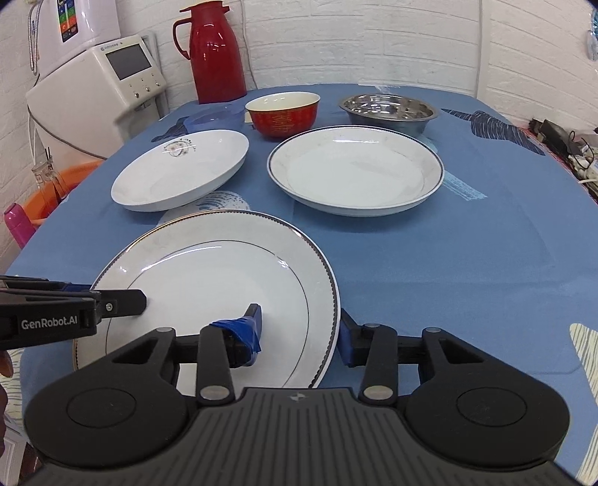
Is it the spot at (446, 197) or the spot at (332, 156) that's closer to the camera?
The spot at (446, 197)
Is it the spot at (198, 207) or the spot at (397, 418) that's closer to the camera?
The spot at (397, 418)
Is it the spot at (215, 19) or the spot at (368, 228) that's closer to the camera?
The spot at (368, 228)
i need the depth for the spot at (464, 54)
I need it in cm.
55.0cm
